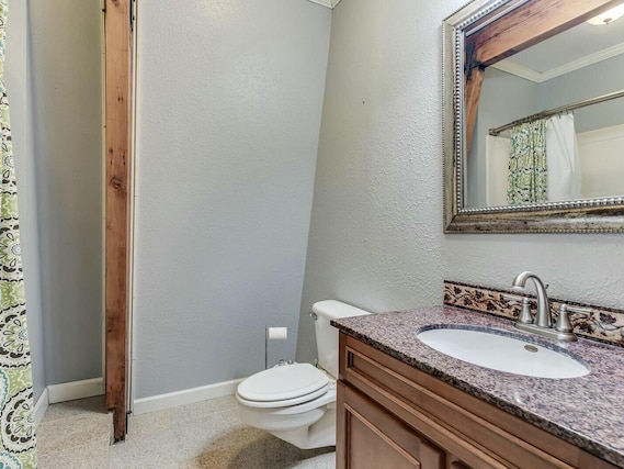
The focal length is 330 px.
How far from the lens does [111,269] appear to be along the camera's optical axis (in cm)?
161

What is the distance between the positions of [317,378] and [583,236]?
1.20 meters

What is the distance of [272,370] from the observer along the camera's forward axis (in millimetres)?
1714

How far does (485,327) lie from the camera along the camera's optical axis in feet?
3.57

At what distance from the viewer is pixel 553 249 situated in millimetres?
1063

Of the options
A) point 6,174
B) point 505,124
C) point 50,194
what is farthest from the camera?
point 50,194

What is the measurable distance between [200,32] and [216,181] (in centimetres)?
81

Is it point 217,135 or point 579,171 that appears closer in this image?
point 579,171

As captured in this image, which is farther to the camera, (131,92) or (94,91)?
(94,91)

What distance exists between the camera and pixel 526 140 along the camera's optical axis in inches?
45.7

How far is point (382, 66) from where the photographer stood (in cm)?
170

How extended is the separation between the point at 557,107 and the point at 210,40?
167cm

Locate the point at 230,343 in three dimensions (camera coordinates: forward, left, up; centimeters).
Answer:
(221, 55, -73)

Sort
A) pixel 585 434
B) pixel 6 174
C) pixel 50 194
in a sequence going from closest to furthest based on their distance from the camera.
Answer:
pixel 585 434 < pixel 6 174 < pixel 50 194

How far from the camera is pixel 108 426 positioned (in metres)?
1.66

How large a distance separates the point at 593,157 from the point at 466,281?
56cm

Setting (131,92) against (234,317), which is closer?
(131,92)

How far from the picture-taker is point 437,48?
1423 mm

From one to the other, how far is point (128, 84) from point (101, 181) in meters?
0.78

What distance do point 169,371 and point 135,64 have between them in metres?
1.77

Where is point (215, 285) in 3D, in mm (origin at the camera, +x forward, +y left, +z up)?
(2102, 622, -325)

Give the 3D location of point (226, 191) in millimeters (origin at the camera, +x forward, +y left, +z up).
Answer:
(2039, 535, 265)

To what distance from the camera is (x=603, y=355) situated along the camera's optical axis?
85cm
